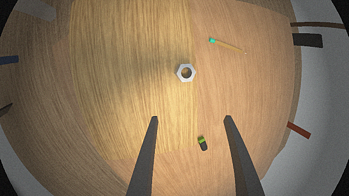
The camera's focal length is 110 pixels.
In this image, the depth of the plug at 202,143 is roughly 0.26 m.
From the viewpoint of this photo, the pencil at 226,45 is 0.21 m away.
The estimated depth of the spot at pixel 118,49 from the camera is 0.17 m.
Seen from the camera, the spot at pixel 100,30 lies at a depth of 0.15 m.
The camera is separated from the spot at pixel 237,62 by 0.24 m.
